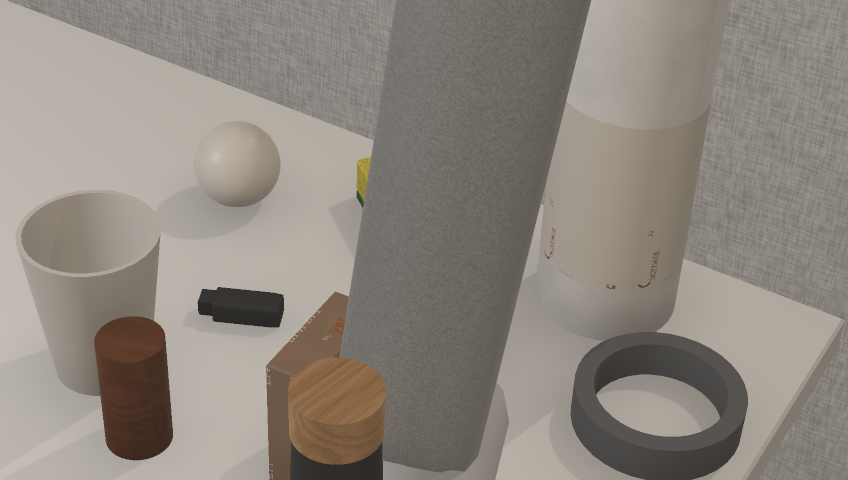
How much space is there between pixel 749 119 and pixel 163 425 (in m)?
0.648

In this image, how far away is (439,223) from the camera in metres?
0.608

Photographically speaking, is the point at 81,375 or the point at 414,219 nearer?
the point at 414,219

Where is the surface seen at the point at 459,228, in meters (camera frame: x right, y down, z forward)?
(0.014, -0.004, 0.607)

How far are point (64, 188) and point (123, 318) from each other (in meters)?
0.239

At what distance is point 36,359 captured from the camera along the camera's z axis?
3.064 ft

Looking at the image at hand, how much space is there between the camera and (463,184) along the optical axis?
1.949 ft

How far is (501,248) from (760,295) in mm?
427

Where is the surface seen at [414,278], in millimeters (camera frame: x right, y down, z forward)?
(-4, 15, 627)

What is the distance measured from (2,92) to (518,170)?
661mm

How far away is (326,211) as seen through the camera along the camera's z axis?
3.474 feet

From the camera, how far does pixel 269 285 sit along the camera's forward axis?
0.996 m

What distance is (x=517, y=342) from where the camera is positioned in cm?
96.2

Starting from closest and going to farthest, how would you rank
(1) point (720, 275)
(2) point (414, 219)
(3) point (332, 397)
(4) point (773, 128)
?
(3) point (332, 397), (2) point (414, 219), (1) point (720, 275), (4) point (773, 128)

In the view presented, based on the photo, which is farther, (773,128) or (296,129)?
(773,128)

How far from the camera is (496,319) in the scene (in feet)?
2.137

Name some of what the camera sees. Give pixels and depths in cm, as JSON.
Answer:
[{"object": "plug", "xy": [242, 306], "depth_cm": 95.6}, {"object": "cup", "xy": [88, 247], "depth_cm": 91.9}]

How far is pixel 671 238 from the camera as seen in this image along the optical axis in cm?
93.1
